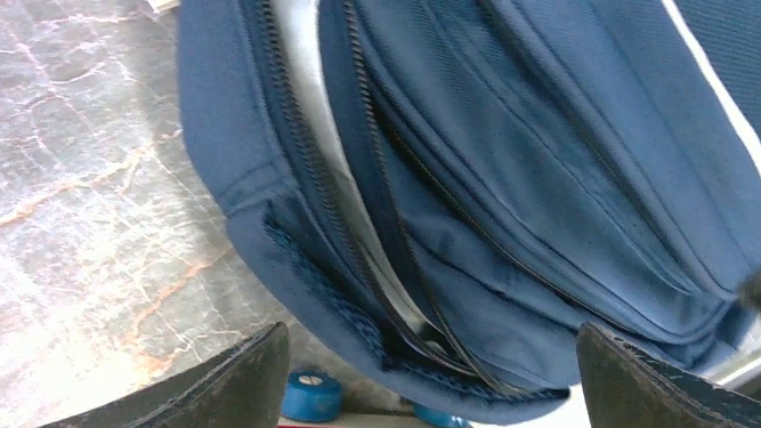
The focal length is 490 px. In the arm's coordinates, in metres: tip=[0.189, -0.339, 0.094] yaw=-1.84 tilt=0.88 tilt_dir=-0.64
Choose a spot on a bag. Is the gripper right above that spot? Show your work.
Bag: at (501, 171)
Spot straight below the gripper: (428, 334)
Error right in the picture ≈ 0.024 m
Error up in the picture ≈ 0.050 m
Picture right, in the arm's axes = (cos(yaw), sin(yaw)) = (cos(-1.84), sin(-1.84)) = (-0.266, -0.964)
Picture up, in the arm's axes = (-sin(yaw), cos(yaw)) = (0.964, -0.266)
Move = error right * picture right + error up * picture up = 0.024 * (-0.266, -0.964) + 0.050 * (0.964, -0.266) = (0.042, -0.036) m
New position = tip + move = (0.189, -0.339) + (0.042, -0.036) = (0.231, -0.375) m
Length of the move = sqrt(0.042^2 + (-0.036)^2) = 0.055 m
Lined up (within 0.02 m)? 0.055 >= 0.02, so no
